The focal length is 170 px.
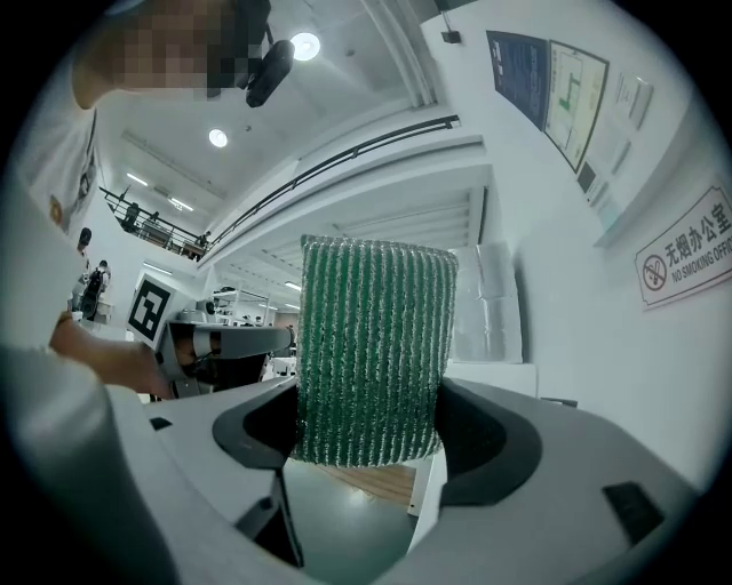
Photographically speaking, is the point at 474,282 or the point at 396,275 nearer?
the point at 396,275

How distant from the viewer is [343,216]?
1.784m

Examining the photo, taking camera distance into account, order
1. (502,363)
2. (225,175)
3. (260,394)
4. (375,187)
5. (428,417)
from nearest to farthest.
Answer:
(260,394)
(428,417)
(502,363)
(375,187)
(225,175)

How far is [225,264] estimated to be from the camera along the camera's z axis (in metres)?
3.168

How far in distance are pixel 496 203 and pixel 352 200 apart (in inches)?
49.15

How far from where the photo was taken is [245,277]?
4.179 metres

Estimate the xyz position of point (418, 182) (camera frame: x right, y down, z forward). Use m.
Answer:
(0.417, -0.919, 1.273)

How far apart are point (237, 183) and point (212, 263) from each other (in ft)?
7.585

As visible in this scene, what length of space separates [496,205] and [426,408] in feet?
5.087

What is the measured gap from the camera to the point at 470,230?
6.656 ft

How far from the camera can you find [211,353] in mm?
123

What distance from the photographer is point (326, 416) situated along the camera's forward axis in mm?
86

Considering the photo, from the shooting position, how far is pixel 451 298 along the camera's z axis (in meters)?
0.098

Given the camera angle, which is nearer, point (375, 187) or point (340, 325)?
point (340, 325)

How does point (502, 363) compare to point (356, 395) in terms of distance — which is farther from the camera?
point (502, 363)

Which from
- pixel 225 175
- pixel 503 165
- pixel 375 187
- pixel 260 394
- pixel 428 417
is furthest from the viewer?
pixel 225 175

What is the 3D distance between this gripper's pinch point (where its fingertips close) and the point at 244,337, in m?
0.117

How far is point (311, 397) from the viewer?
0.285ft

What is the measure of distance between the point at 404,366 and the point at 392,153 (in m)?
1.764

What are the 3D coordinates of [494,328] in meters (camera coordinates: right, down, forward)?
(0.628, 0.182, 0.737)

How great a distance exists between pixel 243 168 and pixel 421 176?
180.23 inches

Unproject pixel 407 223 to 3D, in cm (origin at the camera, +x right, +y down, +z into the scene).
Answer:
(53.7, -93.1, 221.6)

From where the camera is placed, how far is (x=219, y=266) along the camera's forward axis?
128.77 inches

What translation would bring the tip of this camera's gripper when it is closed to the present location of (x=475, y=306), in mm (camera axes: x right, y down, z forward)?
(567, 25, 711)

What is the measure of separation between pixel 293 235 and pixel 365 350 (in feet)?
8.106

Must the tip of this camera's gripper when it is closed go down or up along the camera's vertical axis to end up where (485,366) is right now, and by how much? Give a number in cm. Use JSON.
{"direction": "down", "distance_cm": 28.3}

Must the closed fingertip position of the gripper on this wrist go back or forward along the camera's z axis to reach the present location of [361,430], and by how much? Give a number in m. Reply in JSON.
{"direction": "back", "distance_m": 0.020}
